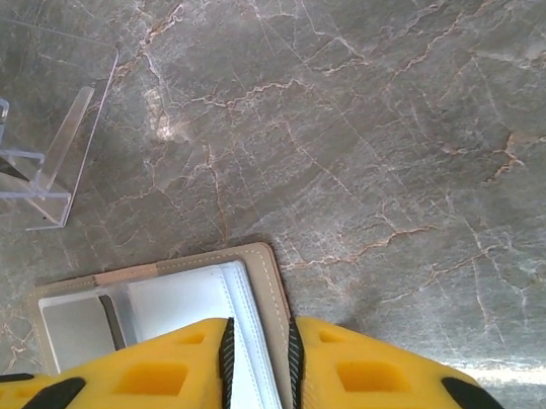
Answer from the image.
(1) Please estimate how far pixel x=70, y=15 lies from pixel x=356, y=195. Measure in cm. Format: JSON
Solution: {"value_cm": 16}
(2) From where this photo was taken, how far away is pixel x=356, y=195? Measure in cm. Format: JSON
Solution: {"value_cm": 14}
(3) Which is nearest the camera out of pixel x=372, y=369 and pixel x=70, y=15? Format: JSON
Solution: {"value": "pixel x=372, y=369"}
